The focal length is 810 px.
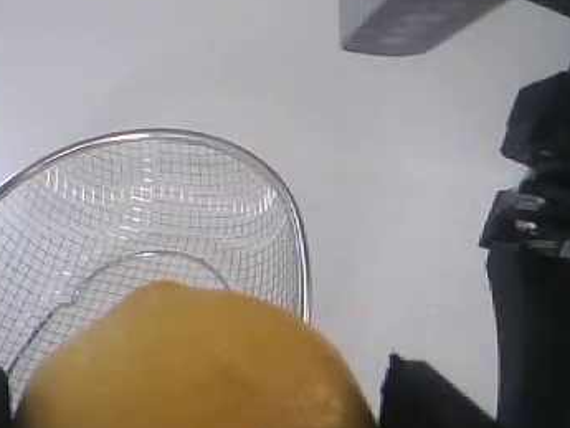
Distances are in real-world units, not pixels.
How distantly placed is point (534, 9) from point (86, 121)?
0.322m

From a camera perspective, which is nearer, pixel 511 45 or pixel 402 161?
pixel 402 161

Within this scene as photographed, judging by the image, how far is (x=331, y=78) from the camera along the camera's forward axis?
56.8cm

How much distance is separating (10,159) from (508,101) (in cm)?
32.6

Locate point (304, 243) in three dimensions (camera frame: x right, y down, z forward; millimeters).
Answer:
(9, 14, 374)

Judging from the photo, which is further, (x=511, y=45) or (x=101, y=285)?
(x=511, y=45)

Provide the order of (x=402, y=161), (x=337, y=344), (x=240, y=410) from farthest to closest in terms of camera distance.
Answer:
(x=402, y=161), (x=337, y=344), (x=240, y=410)

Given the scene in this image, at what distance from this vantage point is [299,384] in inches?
4.14

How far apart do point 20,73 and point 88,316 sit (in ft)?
0.843

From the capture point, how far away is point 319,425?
10.3 cm

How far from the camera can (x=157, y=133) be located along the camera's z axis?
17.45 inches

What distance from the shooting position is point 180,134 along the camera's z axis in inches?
17.14

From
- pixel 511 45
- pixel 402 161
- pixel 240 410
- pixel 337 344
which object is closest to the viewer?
pixel 240 410

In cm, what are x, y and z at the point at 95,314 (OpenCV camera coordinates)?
(-10.5, 5.6, 44.4)

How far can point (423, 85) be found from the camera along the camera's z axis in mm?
550

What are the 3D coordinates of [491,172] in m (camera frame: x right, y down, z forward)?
(0.117, -0.024, 0.488)

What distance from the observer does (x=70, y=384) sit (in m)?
0.105

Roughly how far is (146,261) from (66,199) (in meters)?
0.060

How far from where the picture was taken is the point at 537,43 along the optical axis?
566mm

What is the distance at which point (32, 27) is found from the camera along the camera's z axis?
660mm

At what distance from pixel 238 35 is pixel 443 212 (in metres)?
0.234

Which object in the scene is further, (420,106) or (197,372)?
(420,106)

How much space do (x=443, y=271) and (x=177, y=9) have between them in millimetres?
335
